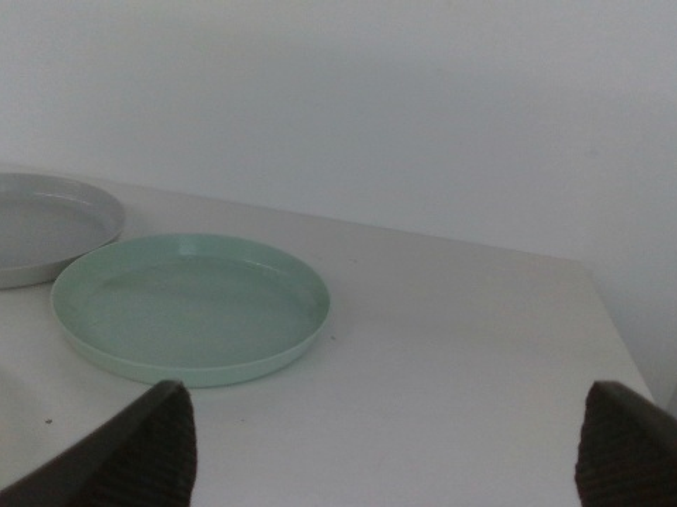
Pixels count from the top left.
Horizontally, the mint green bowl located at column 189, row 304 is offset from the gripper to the left.
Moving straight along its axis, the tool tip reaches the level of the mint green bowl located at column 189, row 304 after 31.5 cm.
